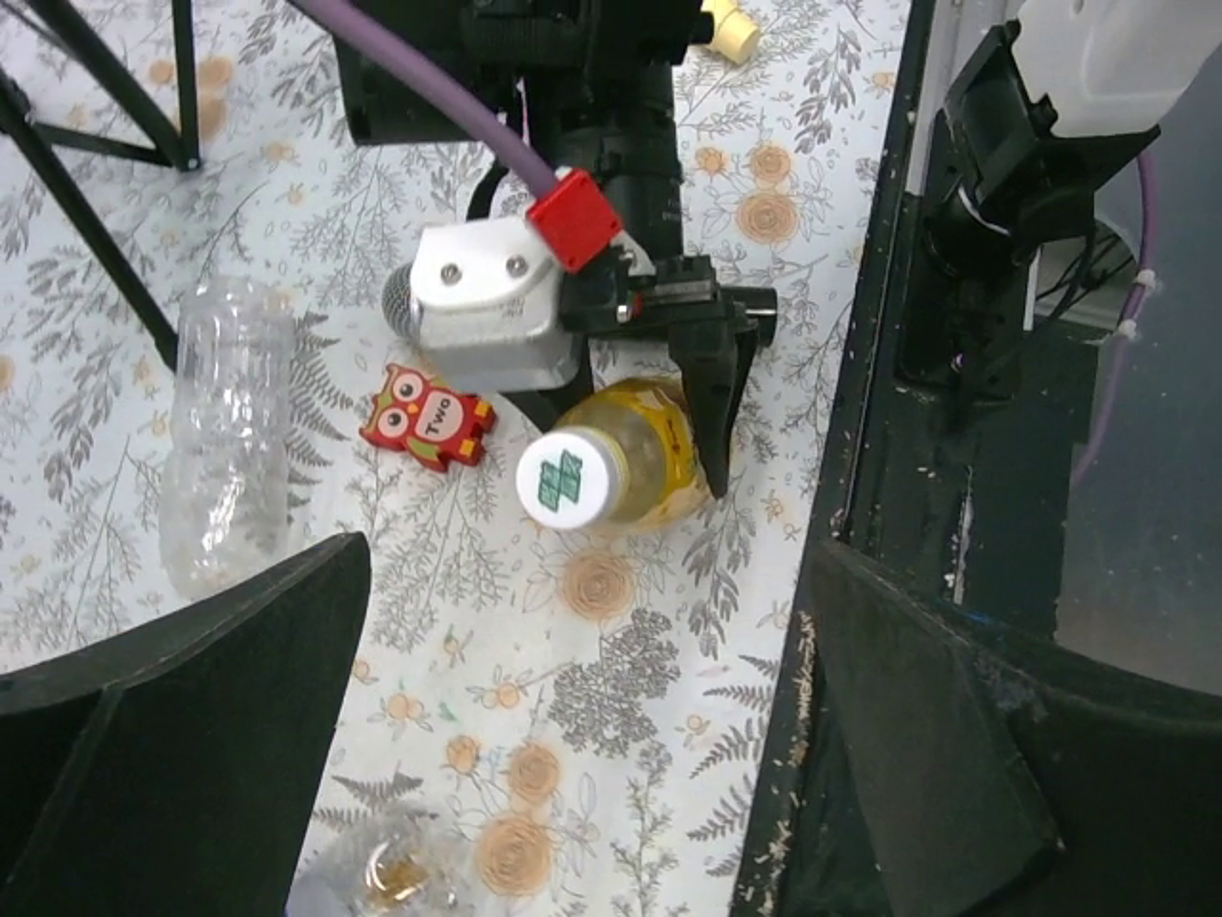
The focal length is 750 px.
Question: A hand reaching in from which edge of the photo is less likely to knock the bottle @ (222, 533), right or left?
(1) left
(2) right
Answer: (2) right

Question: Would lifting the bottle @ (222, 533) straight up in the picture leave it on the right side of the image?
(1) no
(2) yes
Answer: (1) no

